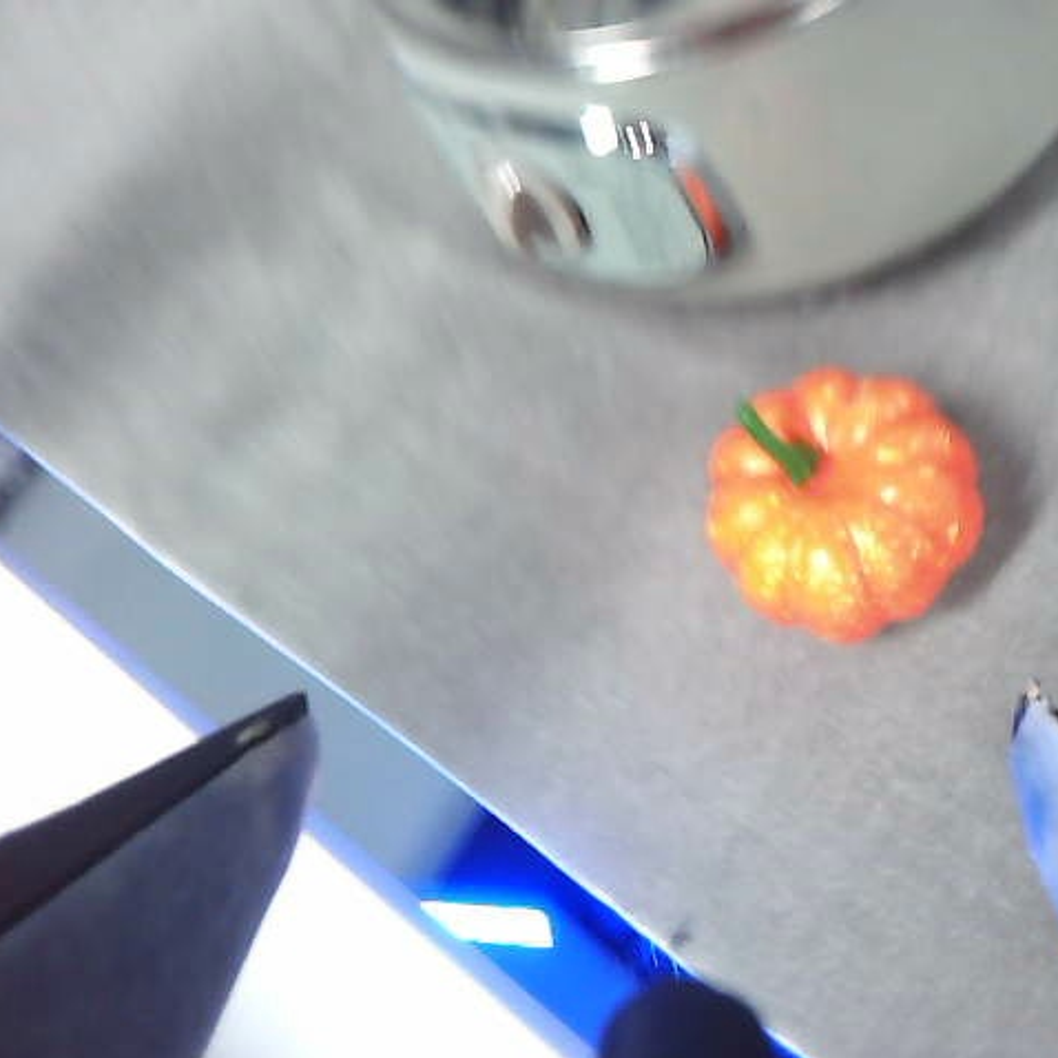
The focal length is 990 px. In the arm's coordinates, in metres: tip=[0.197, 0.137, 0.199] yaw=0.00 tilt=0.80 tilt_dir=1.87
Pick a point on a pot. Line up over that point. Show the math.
Pot: at (784, 122)
Where the gripper would land: (843, 842)
Gap right in the picture: about 0.009 m (measured in the arm's xy plane; from this camera angle, the point appears left of the landing spot)
Gap up in the picture: about 0.173 m
Picture right, in the arm's axes = (cos(yaw), sin(yaw)) = (cos(0.00), sin(0.00)) = (1.000, 0.000)
Picture up, in the arm's axes = (-sin(yaw), cos(yaw)) = (0.000, 1.000)
Move = gap right * picture right + gap up * picture up = 0.009 * (1.000, 0.000) + 0.173 * (0.000, 1.000) = (0.009, 0.173) m
Target = tip + move = (0.197, 0.137) + (0.009, 0.173) = (0.206, 0.310) m
Length of the move = sqrt(0.009^2 + 0.173^2) = 0.173 m
Lined up already (within 0.02 m)? 0.173 >= 0.02, so no
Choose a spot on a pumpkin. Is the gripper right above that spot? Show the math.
Pumpkin: at (848, 501)
Where the gripper would land: (843, 842)
Gap right in the picture: about 0.013 m
Gap up in the picture: about 0.092 m
Picture right, in the arm's axes = (cos(yaw), sin(yaw)) = (cos(0.00), sin(0.00)) = (1.000, 0.000)
Picture up, in the arm's axes = (-sin(yaw), cos(yaw)) = (0.000, 1.000)
Move = gap right * picture right + gap up * picture up = 0.013 * (1.000, 0.000) + 0.092 * (0.000, 1.000) = (0.013, 0.092) m
Target = tip + move = (0.197, 0.137) + (0.013, 0.092) = (0.210, 0.229) m
Length of the move = sqrt(0.013^2 + 0.092^2) = 0.093 m
Lined up (within 0.02 m)? 0.093 >= 0.02, so no
